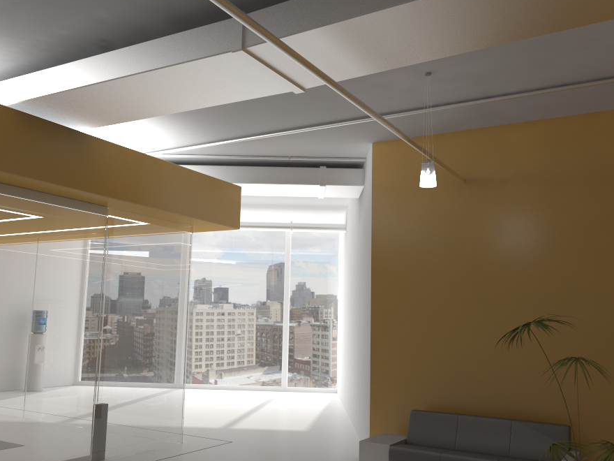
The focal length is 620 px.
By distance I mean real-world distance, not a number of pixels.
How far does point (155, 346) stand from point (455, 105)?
5217 mm

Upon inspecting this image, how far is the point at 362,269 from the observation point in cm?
1026

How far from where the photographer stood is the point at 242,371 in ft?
54.5

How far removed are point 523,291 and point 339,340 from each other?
8666mm

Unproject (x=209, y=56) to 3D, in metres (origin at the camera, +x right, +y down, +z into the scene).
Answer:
(-0.82, -1.45, 5.18)

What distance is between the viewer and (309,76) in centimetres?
556

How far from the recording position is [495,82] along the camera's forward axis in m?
6.87

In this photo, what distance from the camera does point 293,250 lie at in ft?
56.1

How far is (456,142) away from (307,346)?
945cm

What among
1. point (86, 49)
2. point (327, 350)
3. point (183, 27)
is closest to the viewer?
point (183, 27)

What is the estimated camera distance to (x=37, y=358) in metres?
7.09

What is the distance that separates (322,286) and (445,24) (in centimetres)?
1271

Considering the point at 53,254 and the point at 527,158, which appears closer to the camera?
the point at 53,254

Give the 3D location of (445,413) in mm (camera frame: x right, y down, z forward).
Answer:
(1734, 2296, 7791)

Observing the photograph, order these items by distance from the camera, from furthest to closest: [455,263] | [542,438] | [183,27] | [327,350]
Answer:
[327,350]
[455,263]
[542,438]
[183,27]

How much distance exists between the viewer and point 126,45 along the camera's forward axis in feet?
20.0

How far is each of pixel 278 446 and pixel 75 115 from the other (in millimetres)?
5502

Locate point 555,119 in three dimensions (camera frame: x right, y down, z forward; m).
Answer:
(3.16, -1.40, 7.98)

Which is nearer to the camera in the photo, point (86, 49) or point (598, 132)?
point (86, 49)

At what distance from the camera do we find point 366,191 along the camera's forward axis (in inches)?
389

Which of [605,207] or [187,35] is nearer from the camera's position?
[187,35]

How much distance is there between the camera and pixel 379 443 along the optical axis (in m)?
7.48

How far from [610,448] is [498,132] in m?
4.60
